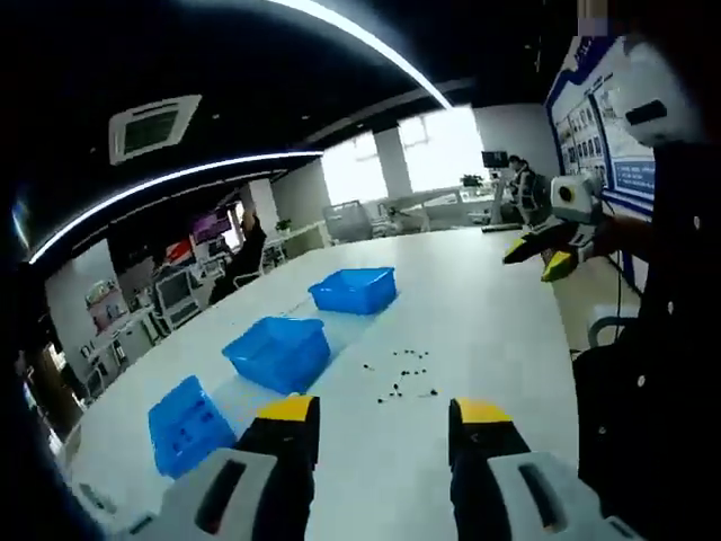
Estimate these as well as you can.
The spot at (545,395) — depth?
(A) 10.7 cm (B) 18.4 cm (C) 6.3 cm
B
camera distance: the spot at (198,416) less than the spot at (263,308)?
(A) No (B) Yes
B
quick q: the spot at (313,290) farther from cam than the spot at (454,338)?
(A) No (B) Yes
B
